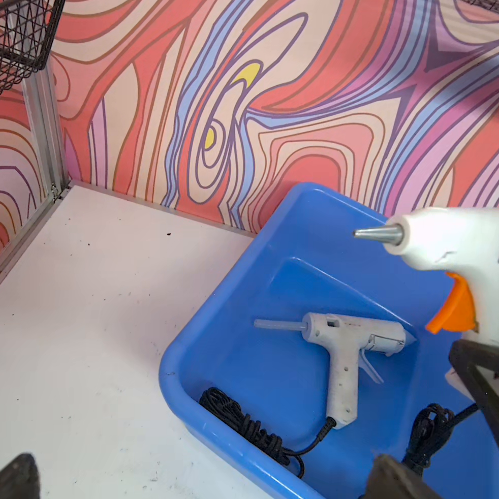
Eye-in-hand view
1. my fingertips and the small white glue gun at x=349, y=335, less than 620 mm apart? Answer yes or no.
yes
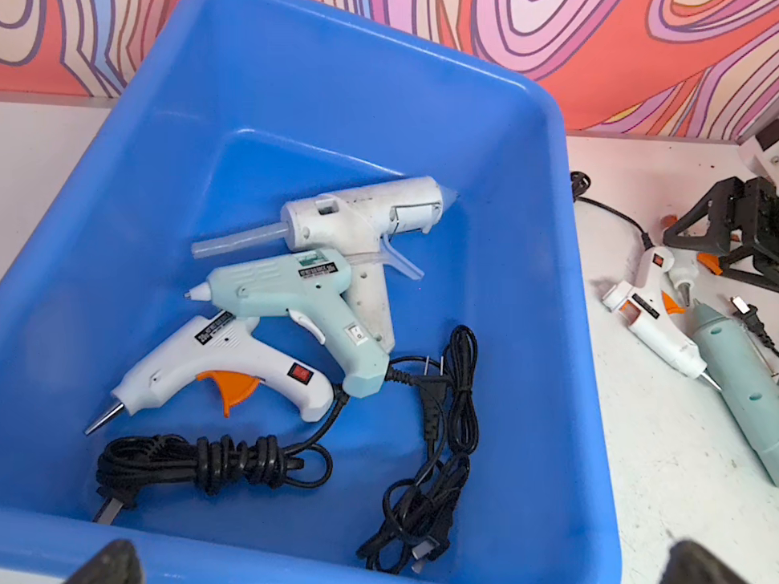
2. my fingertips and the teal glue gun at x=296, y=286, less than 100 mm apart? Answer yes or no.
no
